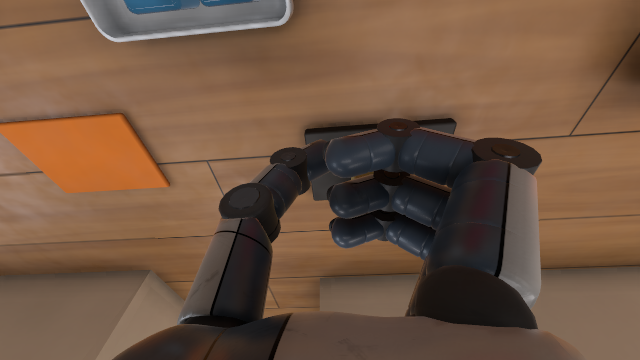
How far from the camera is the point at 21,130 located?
0.22 metres

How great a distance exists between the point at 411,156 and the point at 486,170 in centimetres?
2.3

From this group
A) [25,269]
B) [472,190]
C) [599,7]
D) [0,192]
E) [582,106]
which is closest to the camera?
[472,190]

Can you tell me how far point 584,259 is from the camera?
0.36 metres

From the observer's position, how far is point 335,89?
19.7cm

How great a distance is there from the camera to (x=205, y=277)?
6.7 cm

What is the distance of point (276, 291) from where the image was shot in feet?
1.45

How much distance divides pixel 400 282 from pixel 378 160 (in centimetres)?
37.5

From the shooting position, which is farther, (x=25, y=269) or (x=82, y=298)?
(x=25, y=269)

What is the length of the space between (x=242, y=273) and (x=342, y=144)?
0.05m

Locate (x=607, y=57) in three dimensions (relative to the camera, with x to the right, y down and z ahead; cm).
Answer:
(22.8, -9.7, 17.9)

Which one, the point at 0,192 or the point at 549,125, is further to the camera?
the point at 0,192

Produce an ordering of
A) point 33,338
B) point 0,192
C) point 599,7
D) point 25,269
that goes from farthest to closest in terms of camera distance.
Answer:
point 25,269 → point 33,338 → point 0,192 → point 599,7

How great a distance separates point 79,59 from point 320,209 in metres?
0.26

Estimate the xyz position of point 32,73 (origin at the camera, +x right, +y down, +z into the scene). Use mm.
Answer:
(-241, -89, 190)

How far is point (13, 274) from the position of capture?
407mm

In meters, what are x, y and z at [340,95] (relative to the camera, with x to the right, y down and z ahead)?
(0.018, -0.075, 0.200)

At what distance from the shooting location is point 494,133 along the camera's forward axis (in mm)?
222

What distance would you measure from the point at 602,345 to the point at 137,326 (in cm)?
67.1

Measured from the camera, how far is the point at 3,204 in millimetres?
291

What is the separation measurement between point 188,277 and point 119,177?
0.781 ft

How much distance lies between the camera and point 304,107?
0.679ft
